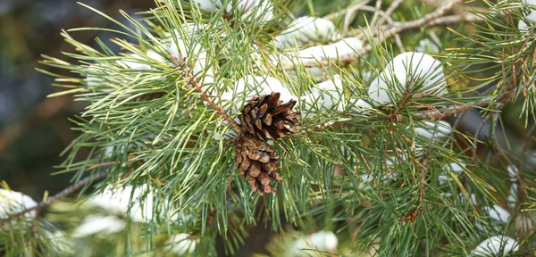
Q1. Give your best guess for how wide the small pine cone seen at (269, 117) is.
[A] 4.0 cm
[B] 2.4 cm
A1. A

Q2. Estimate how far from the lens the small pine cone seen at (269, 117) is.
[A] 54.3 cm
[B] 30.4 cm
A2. A

